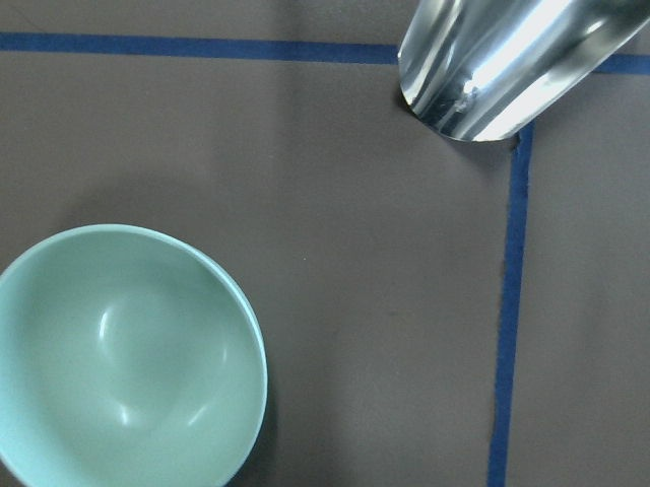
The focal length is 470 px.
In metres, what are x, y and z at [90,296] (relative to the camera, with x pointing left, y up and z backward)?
(0.126, -0.029, -0.251)

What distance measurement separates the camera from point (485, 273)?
0.25 m

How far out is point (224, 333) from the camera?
0.833 ft

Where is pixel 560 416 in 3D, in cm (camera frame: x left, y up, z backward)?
(-12.8, -9.6, -25.7)

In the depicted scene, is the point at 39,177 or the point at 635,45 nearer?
the point at 635,45

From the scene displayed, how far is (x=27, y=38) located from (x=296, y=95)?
151mm

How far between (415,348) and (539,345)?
0.07m

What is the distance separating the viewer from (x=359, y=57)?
9.71 inches

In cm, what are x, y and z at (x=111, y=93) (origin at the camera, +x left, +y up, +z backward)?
(11.7, 8.1, -25.5)

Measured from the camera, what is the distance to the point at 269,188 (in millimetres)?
255

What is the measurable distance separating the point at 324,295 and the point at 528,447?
14.1 centimetres

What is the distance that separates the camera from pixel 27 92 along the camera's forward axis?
25.8 cm

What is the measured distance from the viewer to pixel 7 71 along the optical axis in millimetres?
257

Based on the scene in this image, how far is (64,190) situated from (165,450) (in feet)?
0.50

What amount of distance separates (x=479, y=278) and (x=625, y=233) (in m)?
0.08

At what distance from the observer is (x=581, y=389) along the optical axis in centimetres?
25.5

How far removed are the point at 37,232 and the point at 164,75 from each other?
115mm

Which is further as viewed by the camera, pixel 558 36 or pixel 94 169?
pixel 94 169

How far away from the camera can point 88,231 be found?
0.21 m

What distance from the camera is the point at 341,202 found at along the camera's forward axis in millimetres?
253
